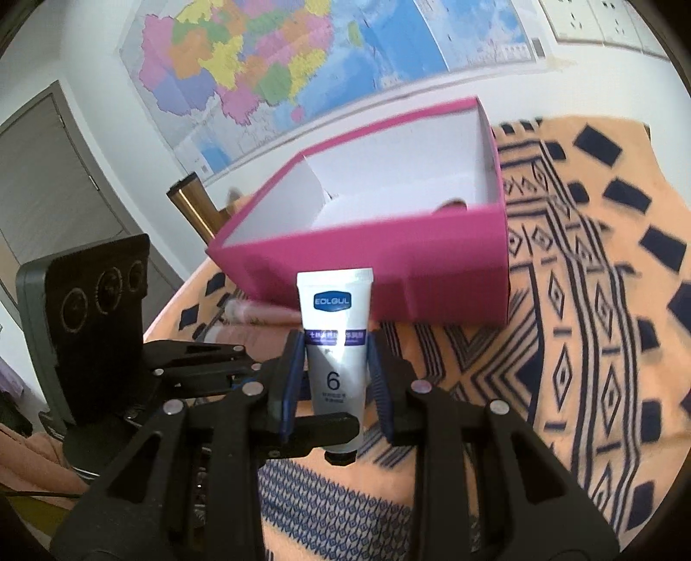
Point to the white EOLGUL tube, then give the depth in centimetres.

334,292, 12 cm

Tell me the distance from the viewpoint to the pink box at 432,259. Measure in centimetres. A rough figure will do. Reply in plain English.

The camera depth at the pink box at 432,259 is 15 cm.

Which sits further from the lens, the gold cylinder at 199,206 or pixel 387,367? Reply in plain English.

Measured from the camera, the farther of pixel 387,367 and the gold cylinder at 199,206 is the gold cylinder at 199,206.

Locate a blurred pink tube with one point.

258,311

